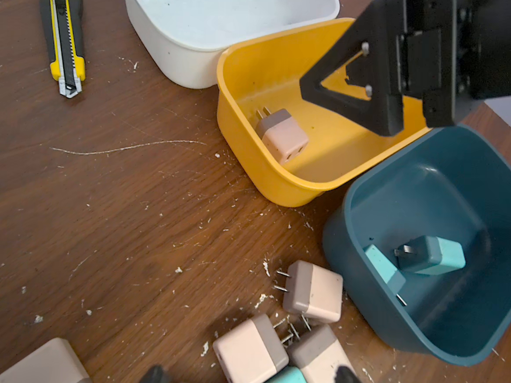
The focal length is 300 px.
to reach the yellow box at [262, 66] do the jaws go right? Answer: Yes.
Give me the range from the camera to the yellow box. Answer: 33.1 centimetres.
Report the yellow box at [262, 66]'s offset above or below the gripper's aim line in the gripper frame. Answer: Up 6.7 centimetres.
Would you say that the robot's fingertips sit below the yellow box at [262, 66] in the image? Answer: Yes.
